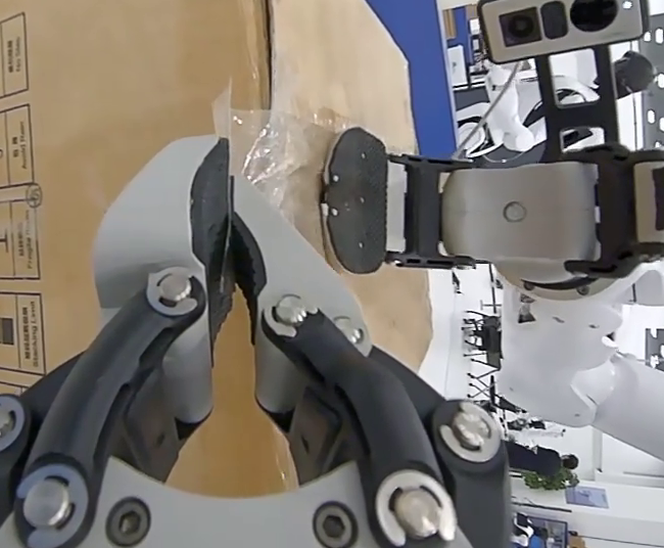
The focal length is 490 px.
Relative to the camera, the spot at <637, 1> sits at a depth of 20.6 cm.
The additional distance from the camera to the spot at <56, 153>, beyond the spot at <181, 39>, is 2.3 cm.
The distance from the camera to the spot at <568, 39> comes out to 22.5 cm.
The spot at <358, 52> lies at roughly 23.8 cm from the camera.
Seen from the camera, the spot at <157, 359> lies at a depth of 8.2 cm.
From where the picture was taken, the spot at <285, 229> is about 10.5 cm away.
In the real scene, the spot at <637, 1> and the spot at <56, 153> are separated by 24.2 cm, point to point.
